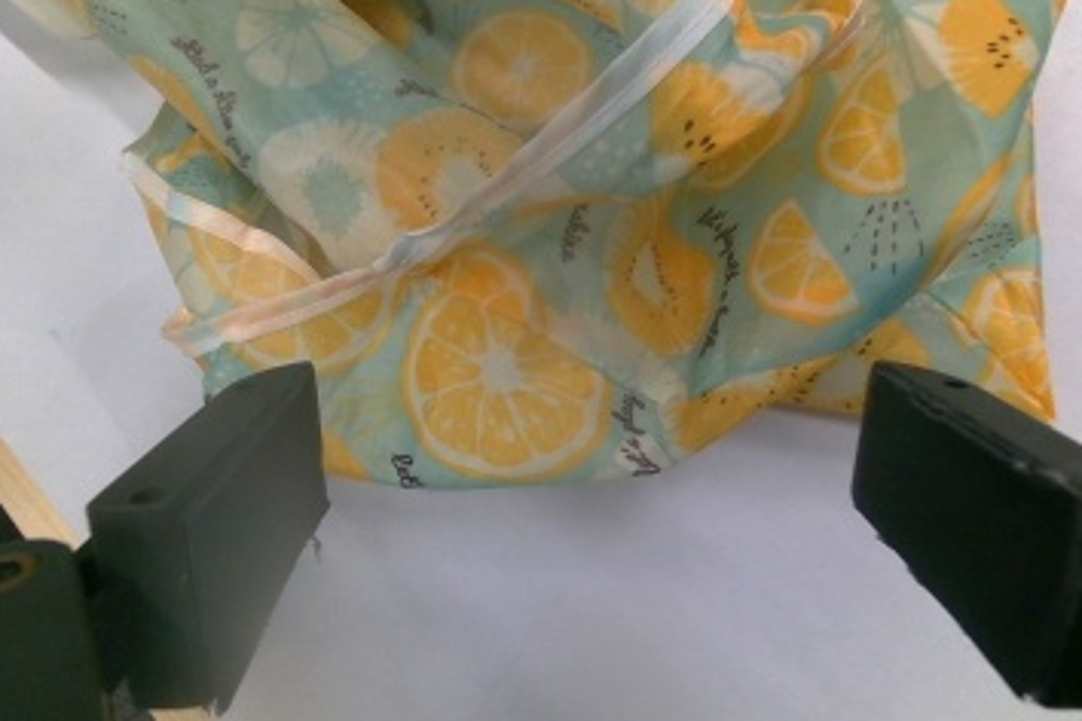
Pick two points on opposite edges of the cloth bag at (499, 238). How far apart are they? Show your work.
Real size ≈ 25.5 cm
Opposite edges: (157, 238), (1037, 238)
Apparent size = 1037 - 157 = 880 px
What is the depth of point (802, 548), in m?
0.199
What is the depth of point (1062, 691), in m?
0.066
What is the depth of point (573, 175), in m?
0.145
